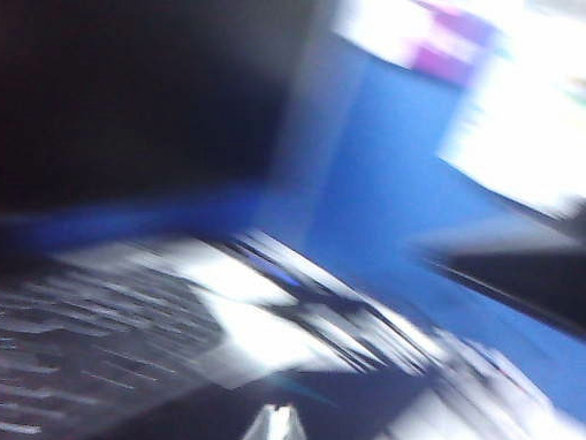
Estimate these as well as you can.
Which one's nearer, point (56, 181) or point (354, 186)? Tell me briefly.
Point (56, 181) is closest.
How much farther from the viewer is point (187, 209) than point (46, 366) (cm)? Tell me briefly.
It's 34.1 centimetres deeper.
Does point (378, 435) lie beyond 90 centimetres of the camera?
No.
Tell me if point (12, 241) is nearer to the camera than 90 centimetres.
Yes.
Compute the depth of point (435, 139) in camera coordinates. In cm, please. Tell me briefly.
Somewhere near 69.7 centimetres.
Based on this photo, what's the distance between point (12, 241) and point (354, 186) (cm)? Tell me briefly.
I get 45.2 centimetres.
